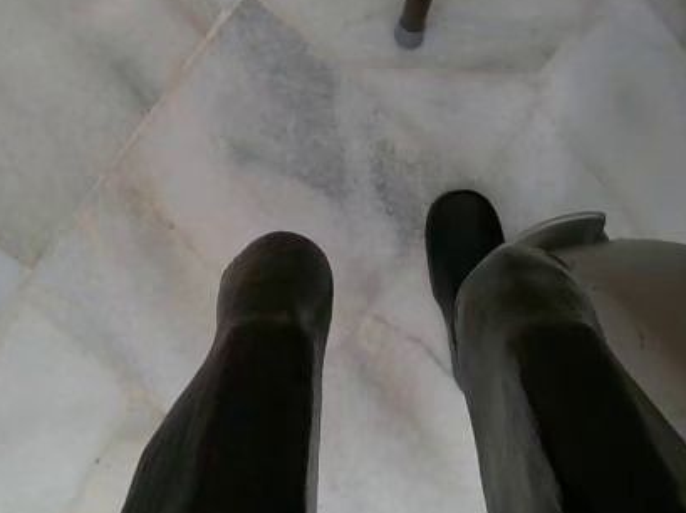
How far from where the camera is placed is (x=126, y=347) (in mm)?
657

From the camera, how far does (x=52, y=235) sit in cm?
64.8

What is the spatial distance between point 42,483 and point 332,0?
0.55 metres

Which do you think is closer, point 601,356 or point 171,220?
point 601,356

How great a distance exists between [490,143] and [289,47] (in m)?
0.20

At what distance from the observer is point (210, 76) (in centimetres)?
62.0

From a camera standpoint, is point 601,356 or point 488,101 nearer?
point 601,356

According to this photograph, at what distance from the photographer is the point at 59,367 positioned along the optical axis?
0.67m

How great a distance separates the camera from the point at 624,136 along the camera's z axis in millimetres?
606

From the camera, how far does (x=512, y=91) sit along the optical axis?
0.61 meters

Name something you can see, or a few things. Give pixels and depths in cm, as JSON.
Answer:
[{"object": "floor", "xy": [7, 104], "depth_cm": 63.6}]

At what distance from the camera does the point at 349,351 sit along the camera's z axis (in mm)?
645

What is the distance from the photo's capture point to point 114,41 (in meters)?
0.62

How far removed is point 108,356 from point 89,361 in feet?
0.06

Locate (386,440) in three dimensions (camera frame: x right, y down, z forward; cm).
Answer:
(4.1, 17.6, 65.5)

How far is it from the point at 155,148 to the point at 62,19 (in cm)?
14.4

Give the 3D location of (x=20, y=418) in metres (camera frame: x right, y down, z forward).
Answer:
(-0.319, 0.160, 0.675)

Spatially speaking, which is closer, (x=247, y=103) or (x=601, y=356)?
(x=601, y=356)
